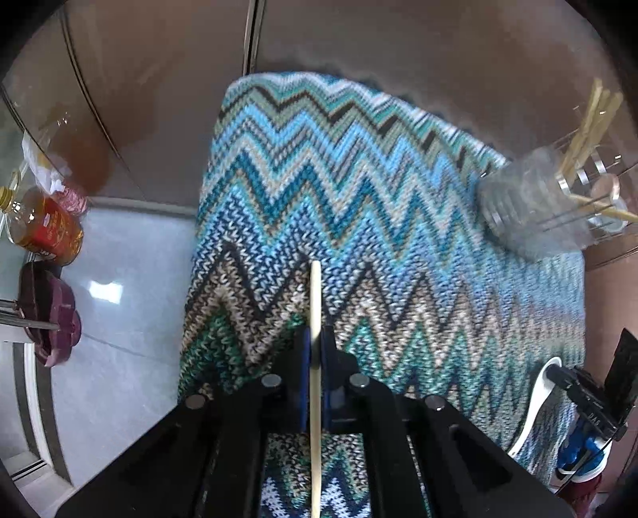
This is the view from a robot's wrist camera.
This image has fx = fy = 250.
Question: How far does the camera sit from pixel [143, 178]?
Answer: 39.0 cm

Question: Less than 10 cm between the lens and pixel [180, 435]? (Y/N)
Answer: Y

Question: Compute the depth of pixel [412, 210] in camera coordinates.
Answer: 16.5 cm

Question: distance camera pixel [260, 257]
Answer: 12.0 cm

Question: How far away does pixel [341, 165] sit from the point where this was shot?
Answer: 15.8 cm

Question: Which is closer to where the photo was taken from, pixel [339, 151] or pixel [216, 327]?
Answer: Pixel [216, 327]

